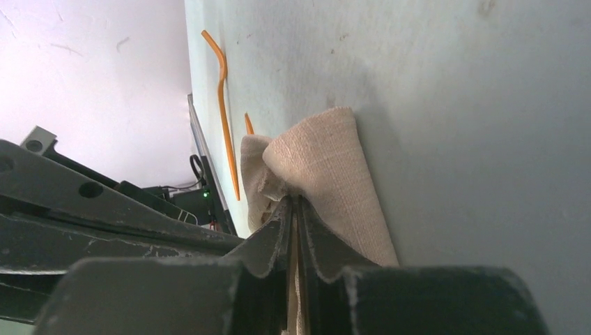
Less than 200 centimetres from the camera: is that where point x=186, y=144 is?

yep

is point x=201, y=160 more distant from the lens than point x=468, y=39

yep

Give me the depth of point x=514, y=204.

approximately 6.5 centimetres

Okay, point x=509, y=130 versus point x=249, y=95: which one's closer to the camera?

point x=509, y=130

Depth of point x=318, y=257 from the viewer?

approximately 7.7 centimetres

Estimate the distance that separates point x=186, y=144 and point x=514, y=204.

approximately 79.6 centimetres

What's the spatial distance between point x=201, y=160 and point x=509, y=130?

approximately 51.9 centimetres

